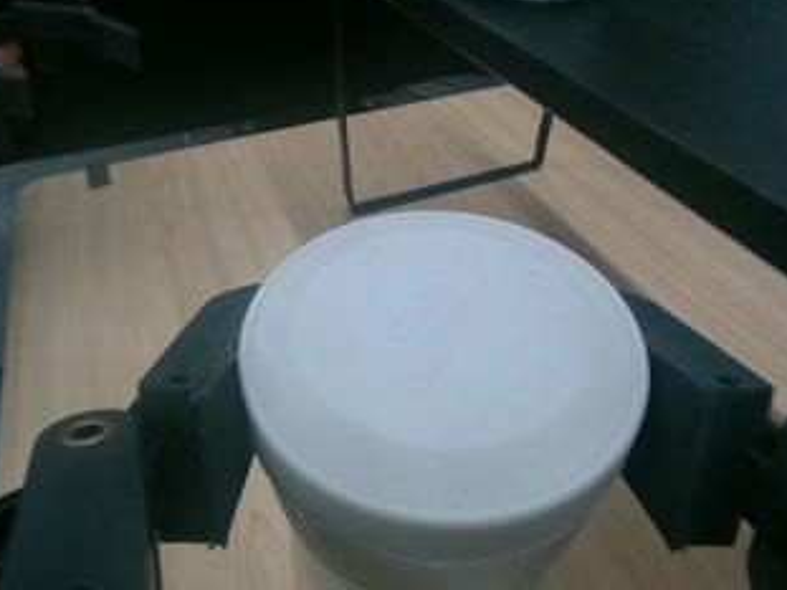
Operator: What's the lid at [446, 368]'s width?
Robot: 0.059 m
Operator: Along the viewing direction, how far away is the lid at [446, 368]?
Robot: 0.080 m
